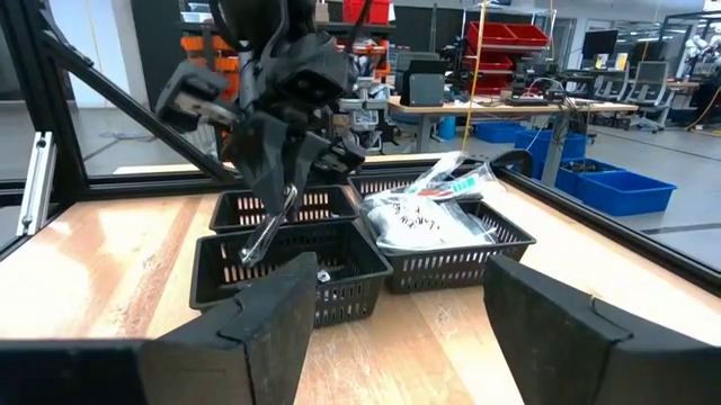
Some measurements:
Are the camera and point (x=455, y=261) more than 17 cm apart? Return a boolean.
True
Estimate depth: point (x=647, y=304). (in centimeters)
34.7
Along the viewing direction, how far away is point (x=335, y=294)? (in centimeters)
29.1
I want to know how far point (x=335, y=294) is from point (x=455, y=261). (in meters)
0.124
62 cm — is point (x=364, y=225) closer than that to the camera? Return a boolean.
True
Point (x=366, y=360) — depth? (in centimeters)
27.7
